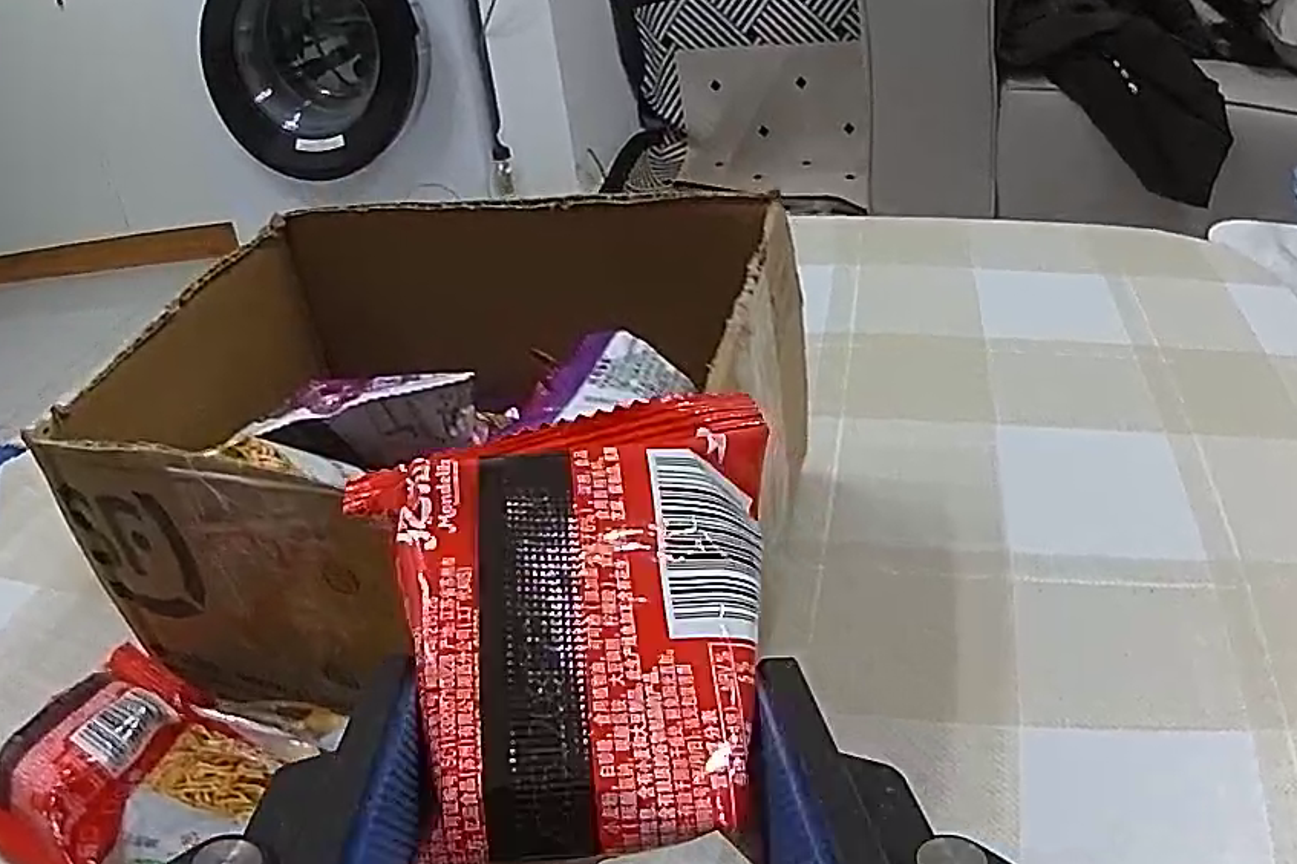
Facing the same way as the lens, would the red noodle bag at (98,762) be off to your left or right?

left

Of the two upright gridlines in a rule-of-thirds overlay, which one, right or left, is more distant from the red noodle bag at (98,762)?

right

